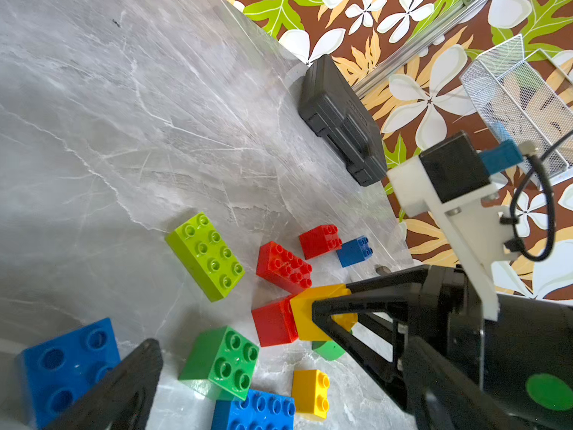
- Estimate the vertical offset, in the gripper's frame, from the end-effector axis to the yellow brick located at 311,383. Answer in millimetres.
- down 143 millimetres
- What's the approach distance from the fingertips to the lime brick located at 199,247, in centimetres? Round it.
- around 10 centimetres
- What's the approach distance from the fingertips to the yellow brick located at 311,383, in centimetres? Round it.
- around 7 centimetres
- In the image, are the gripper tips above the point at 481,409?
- yes
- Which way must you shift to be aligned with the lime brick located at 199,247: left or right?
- left
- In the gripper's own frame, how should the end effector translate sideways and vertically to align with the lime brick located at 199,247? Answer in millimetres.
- left 63 millimetres, then down 23 millimetres
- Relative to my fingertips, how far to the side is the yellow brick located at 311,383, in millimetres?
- right 27 millimetres
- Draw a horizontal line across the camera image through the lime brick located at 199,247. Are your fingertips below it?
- yes
